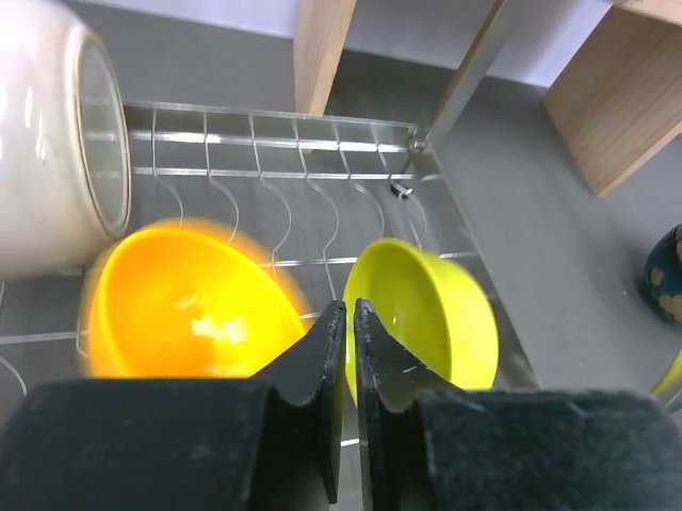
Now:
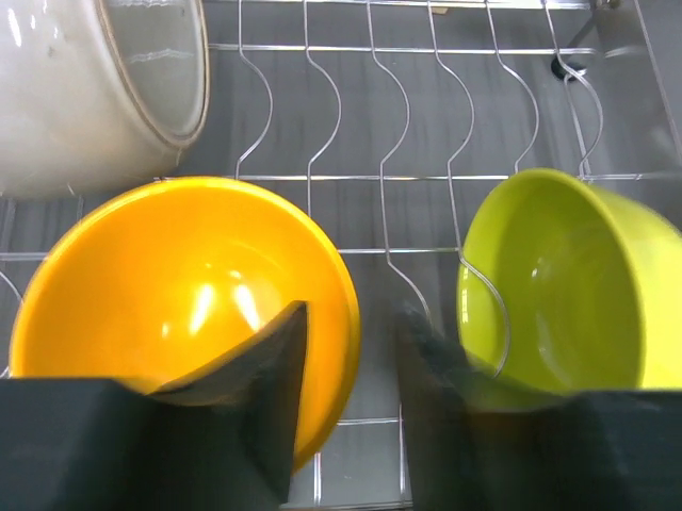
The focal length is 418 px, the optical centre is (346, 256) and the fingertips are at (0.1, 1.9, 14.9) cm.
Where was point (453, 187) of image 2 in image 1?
[329, 270]
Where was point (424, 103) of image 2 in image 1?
[301, 213]
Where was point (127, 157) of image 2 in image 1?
[81, 242]
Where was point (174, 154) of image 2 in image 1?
[110, 243]
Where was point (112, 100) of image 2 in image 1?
[78, 199]
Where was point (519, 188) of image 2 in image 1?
[374, 255]
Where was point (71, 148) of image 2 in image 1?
[46, 234]
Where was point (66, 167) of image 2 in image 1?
[41, 250]
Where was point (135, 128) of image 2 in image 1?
[90, 220]
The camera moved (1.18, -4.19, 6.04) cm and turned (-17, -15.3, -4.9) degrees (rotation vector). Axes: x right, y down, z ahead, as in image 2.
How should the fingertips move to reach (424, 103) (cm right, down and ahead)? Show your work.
Match in image 1: (301, 213)
Lens distortion: small
Corrected for the turn = (301, 213) rotated by (17, 15.3, 4.9) degrees = (425, 79)
Disparity in y = 79 − 103 = -24 px
Pixels from centre = 79 − 256 = -177 px
Depth = (focal length × move down − pixels from centre × move ahead) ÷ disparity = (418 × (-4.19) − (-177) × 6.04) ÷ (-24) = (-1751.42 − (-1069.08)) ÷ (-24) = -682.34 ÷ (-24) = 28.4 cm
Right of the camera = (x − centre x) × depth ÷ focal length = (424 − 346) × 28.4 ÷ 418 = 5.3 cm
Down from the camera = (y − centre y) × depth ÷ focal length = (103 − 256) × 28.4 ÷ 418 = -10.4 cm
From the fingertips = (right, down, depth) − fingertips = (5.3, -10.4, 28.4) − (0.1, 1.9, 14.9) = (5.2, -12.3, 13.5) cm
Would the fingertips close on that exact spot? no
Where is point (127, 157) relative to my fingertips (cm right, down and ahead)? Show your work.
Match in image 1: (81, 242)
Lens distortion: small
Corrected for the turn = (81, 242) rotated by (17, 15.3, 4.9) degrees = (215, 105)
Disparity in x = 215 − 127 = 88 px
Pixels from centre = 215 − 346 = -131 px
Depth = (focal length × move right − pixels from centre × move ahead) ÷ disparity = (418 × 1.18 − (-131) × 6.04) ÷ 88 = (493.24 − (-791.24)) ÷ 88 = 1284.48 ÷ 88 = 14.6 cm
Right of the camera = (x − centre x) × depth ÷ focal length = (127 − 346) × 14.6 ÷ 418 = -7.6 cm
Down from the camera = (y − centre y) × depth ÷ focal length = (157 − 256) × 14.6 ÷ 418 = -3.5 cm
From the fingertips = (right, down, depth) − fingertips = (-7.6, -3.5, 14.6) − (0.1, 1.9, 14.9) = (-7.7, -5.4, -0.3) cm
Would the fingertips close on that exact spot? no
